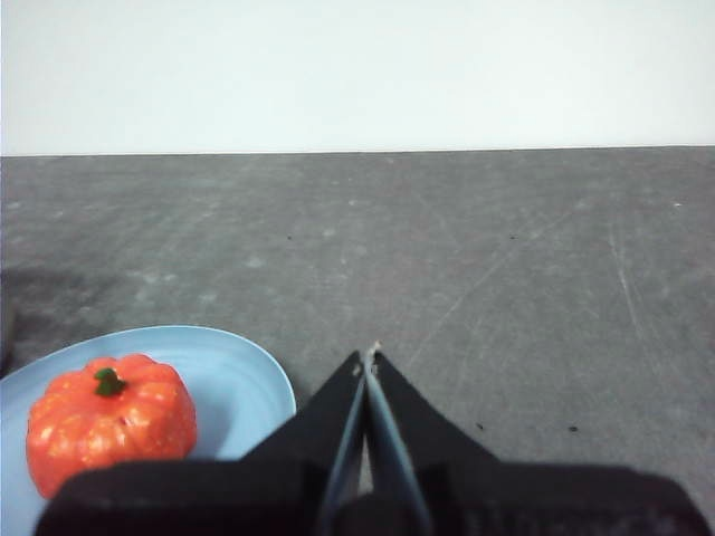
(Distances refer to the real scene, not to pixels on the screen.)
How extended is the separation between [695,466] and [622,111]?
57.0 centimetres

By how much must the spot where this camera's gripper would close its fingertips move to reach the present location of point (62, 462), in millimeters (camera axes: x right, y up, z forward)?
(-135, -62, 91)

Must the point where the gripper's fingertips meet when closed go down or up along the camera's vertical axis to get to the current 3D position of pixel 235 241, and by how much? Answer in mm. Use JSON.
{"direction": "up", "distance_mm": 51}

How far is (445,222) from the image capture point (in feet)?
1.743

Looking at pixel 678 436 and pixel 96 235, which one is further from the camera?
pixel 96 235

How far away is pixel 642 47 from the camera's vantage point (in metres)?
0.658

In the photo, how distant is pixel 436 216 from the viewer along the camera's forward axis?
0.546m

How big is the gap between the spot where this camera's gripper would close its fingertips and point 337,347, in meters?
0.233

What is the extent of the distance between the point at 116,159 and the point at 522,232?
60.8 cm

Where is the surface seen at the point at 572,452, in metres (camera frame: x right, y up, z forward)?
(0.113, -0.102, 0.278)

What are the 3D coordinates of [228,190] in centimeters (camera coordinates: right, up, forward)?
(-17.4, 9.7, 63.7)

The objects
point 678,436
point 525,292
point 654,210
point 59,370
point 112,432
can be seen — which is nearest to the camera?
point 112,432

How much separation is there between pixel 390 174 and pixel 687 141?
427 millimetres

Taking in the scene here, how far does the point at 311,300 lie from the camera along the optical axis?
416 mm

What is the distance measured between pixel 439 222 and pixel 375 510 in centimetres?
47.6

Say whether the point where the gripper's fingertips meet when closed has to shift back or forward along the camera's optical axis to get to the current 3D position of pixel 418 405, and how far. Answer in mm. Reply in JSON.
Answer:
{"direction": "back", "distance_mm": 36}

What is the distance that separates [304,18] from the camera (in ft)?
2.214

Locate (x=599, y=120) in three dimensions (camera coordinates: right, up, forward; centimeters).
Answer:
(32.6, 20.6, 71.0)

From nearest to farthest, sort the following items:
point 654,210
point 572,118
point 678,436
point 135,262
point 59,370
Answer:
point 678,436
point 59,370
point 135,262
point 654,210
point 572,118

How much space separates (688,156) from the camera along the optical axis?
2.206ft

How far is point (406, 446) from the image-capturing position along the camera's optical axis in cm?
8.3

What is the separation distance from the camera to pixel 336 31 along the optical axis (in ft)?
2.230

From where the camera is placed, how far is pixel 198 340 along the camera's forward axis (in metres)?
0.348

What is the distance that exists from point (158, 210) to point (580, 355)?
18.79 inches

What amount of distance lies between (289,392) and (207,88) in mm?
577

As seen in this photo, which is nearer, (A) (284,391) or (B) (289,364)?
(A) (284,391)
